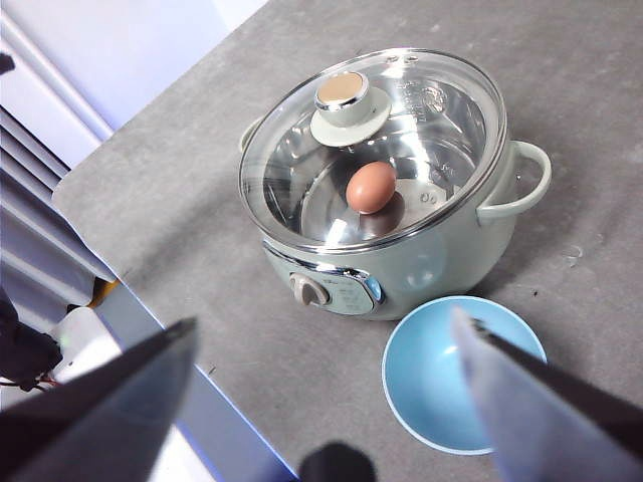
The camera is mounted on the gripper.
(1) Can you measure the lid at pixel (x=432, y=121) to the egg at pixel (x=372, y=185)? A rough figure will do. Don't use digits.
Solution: nine centimetres
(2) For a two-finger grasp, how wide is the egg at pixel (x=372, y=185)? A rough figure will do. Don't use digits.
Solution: five centimetres
